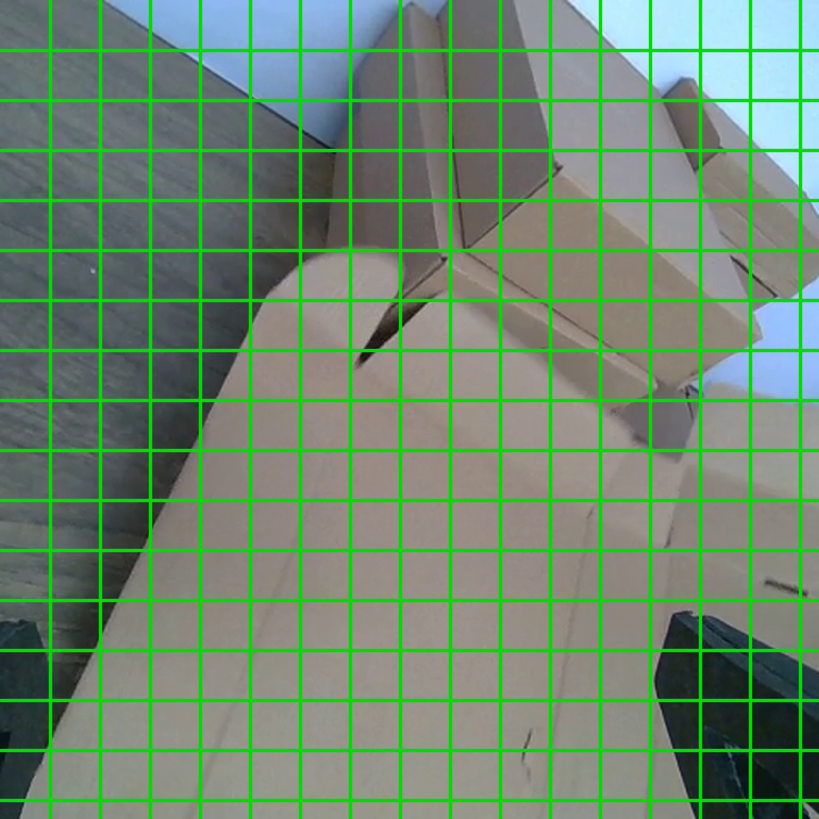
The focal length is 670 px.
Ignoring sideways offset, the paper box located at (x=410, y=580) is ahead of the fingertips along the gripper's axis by 17.6 centimeters.
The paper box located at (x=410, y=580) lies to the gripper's right.
